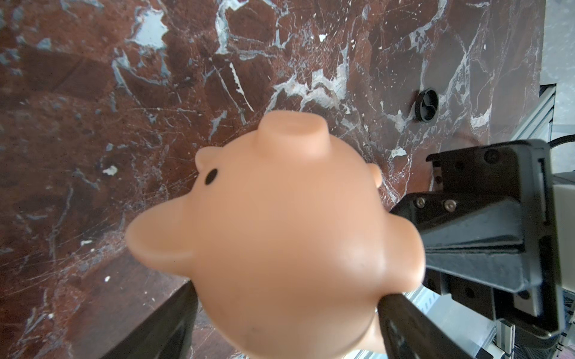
Q: Gripper-frame vertical error to the peach piggy bank located at (280, 249)?
Options: 39 mm up | 39 mm down
A: 39 mm up
Q: distance left right from fingers to the peach piggy bank located at (280, 249)?
A: 2 mm to the left
Q: depth of the peach piggy bank located at (280, 249)
Options: 67 mm | 126 mm
A: 67 mm
